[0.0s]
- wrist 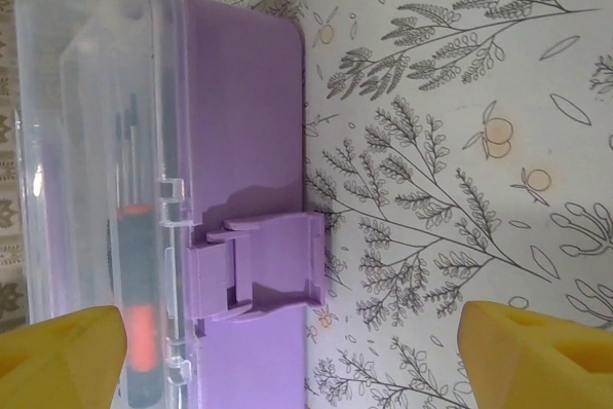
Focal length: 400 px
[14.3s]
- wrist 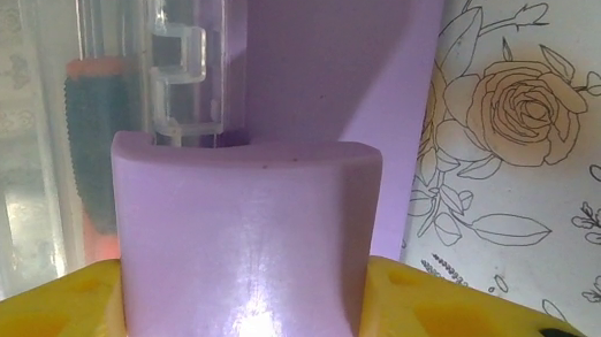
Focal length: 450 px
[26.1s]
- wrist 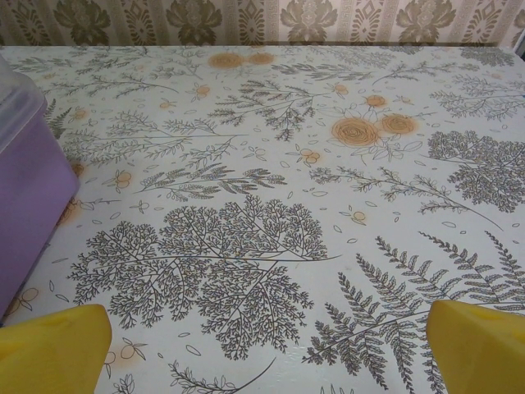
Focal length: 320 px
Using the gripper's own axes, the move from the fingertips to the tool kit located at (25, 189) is 135 mm left, 1 mm up and 94 mm forward.
